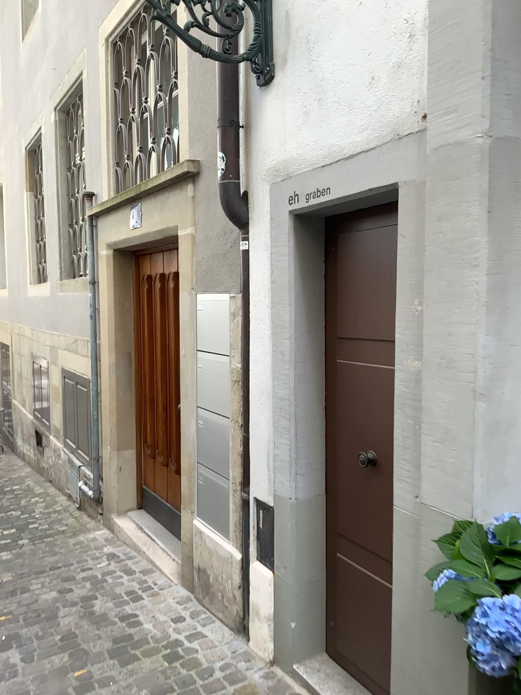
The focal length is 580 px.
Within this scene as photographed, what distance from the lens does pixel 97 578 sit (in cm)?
375

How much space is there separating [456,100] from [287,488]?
1600 millimetres

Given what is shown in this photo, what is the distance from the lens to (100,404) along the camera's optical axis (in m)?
4.75

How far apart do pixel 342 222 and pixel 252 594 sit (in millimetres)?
1753

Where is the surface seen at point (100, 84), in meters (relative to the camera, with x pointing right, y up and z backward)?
(-1.31, 2.13, -4.74)

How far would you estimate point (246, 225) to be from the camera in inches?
104

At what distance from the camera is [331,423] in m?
2.50

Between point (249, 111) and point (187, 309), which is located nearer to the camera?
point (249, 111)

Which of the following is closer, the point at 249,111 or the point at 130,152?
the point at 249,111

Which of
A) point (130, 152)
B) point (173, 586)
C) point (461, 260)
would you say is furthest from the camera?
point (130, 152)

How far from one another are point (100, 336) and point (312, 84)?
3.08m

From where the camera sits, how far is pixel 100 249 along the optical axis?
4594 mm

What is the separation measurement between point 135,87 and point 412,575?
12.2ft

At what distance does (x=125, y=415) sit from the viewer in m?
4.66

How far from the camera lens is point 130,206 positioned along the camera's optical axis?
4.01 m

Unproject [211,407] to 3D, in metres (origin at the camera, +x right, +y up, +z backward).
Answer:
(-0.27, -0.33, -3.14)

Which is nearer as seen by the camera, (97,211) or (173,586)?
(173,586)

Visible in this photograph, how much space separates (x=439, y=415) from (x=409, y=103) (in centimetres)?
94

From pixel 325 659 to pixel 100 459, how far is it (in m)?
2.86

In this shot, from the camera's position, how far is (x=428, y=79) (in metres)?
1.67

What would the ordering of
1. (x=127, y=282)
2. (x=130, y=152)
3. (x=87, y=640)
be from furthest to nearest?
(x=127, y=282)
(x=130, y=152)
(x=87, y=640)

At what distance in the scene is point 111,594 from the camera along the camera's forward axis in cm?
348

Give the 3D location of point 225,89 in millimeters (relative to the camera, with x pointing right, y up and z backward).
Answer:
(-158, 1110, -2523)
